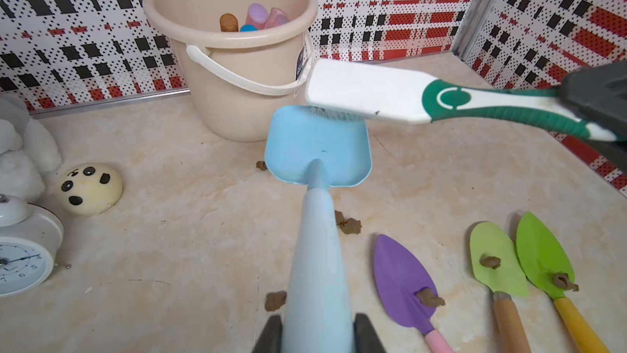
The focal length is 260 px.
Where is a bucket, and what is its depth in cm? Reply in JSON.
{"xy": [222, 84], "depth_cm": 32.9}
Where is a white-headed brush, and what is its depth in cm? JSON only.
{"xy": [366, 91], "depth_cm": 17.6}
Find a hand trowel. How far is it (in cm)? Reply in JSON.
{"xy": [319, 145], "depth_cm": 17.3}
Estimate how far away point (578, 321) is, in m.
0.297
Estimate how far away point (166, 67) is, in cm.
52.0
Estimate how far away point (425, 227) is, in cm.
37.5
